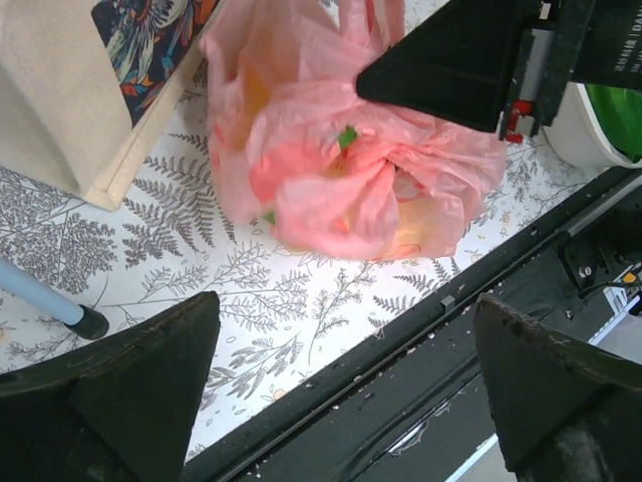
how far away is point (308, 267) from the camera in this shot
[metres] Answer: Depth: 0.377 meters.
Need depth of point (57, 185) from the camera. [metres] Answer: 0.305 meters, roughly.
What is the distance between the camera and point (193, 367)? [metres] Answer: 0.125 meters.
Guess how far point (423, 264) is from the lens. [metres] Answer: Roughly 0.416 meters.
